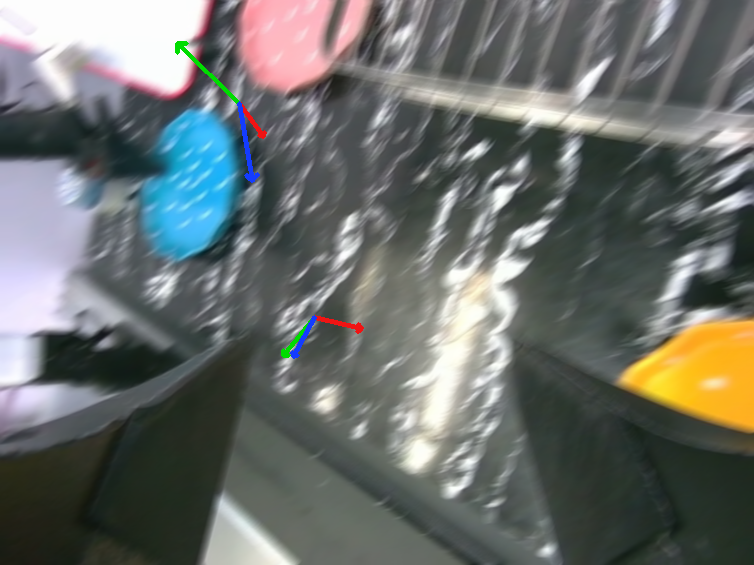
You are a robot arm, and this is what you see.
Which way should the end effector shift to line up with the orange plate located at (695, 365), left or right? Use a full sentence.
The orange plate located at (695, 365) is positioned to the gripper's right.
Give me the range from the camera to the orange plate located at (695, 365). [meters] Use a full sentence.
In camera coordinates, the orange plate located at (695, 365) has a depth of 0.294 m.
